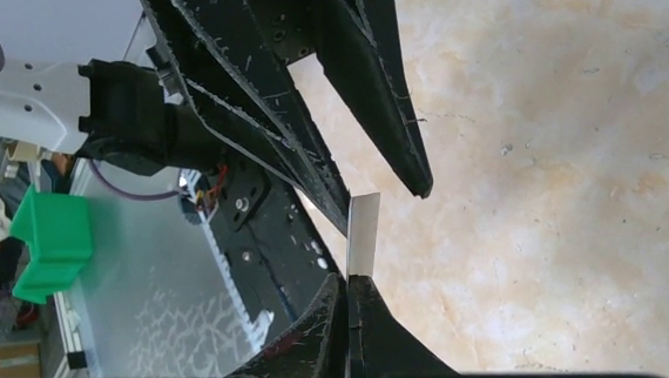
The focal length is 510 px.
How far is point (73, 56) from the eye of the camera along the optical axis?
2.428 feet

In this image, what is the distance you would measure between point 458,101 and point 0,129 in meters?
0.345

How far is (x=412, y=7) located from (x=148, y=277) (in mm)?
470

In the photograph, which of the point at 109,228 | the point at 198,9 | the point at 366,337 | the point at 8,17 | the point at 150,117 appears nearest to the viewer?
the point at 366,337

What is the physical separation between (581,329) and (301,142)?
20.6 cm

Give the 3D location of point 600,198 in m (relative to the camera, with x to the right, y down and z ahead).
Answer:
(0.146, 0.005, 0.269)

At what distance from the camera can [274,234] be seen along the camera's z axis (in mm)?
473

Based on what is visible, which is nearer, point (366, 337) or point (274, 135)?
point (366, 337)

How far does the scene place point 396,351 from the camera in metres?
0.087

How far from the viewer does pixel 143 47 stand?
732 mm

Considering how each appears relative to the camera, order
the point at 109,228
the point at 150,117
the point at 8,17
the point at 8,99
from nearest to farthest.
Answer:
the point at 8,99 → the point at 150,117 → the point at 8,17 → the point at 109,228

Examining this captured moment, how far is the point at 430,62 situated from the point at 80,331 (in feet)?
2.341

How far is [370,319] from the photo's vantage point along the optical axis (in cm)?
10.3

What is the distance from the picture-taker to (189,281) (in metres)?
0.577

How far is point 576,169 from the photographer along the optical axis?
0.280 metres

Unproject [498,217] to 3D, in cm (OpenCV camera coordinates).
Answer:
(10.3, 1.8, 31.3)

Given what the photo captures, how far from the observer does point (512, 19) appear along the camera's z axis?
0.319 m

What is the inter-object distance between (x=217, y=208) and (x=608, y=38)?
400 mm

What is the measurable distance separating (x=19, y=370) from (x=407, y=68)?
4334 mm

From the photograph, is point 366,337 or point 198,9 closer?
point 366,337

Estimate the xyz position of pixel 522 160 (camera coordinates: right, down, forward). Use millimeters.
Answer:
(115, -17, 305)

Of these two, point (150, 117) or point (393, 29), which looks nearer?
point (393, 29)

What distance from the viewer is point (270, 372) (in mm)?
78
